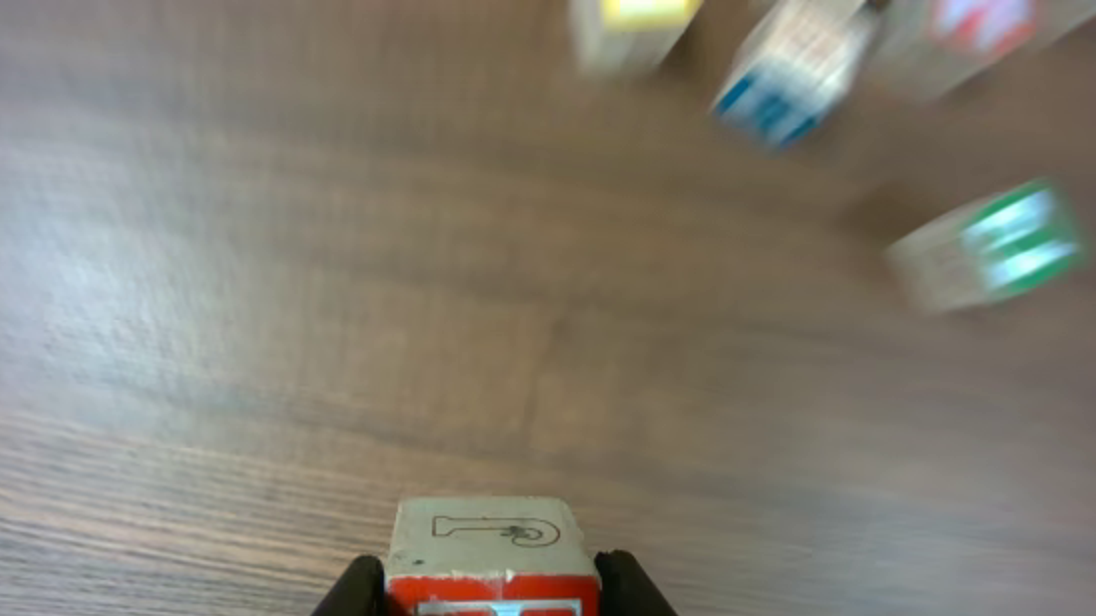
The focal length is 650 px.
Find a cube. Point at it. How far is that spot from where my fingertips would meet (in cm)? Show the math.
Where the fingertips would meet: at (487, 591), depth ≈ 9.5 cm
Cube: at (489, 567), depth ≈ 8.5 cm
Forward = object depth − fingertip depth = 8.5 − 9.5 = -1.0 cm
Right of the fingertips ≈ 0.0 cm
Down from the fingertips ≈ -0.7 cm
Total distance = √(forward² + right² + down²) = √((-1.0)² + 0.0² + (-0.7)²) = 1.2 cm
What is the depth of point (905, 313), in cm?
23.7
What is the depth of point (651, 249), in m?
0.227
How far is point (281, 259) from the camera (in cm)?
21.1
